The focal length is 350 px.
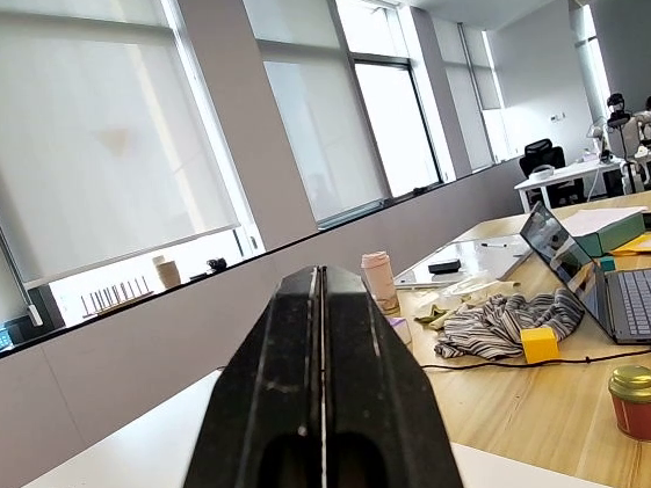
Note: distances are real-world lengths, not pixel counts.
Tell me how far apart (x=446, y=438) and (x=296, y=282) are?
0.137 feet

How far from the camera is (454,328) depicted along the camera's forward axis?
75.2cm

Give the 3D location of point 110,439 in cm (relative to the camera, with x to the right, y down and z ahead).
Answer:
(-51.3, 46.9, 80.8)

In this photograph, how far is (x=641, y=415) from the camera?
39.6 centimetres

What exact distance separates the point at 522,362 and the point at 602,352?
0.382ft

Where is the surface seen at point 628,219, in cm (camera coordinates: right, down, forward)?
(87.1, -6.8, 104.0)

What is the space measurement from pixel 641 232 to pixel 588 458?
946 mm

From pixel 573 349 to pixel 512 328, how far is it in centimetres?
9.6

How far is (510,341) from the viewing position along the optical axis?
25.88 inches

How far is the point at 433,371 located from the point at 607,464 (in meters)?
0.309

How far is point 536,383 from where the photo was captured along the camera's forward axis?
1.818 feet

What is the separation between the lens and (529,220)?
2.539 feet

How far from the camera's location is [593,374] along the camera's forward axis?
531mm

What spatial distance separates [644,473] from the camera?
35.7 centimetres

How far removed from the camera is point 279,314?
69mm

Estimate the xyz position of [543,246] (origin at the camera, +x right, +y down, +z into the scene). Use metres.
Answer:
(0.438, 0.006, 0.724)

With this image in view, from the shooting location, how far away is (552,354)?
594 mm
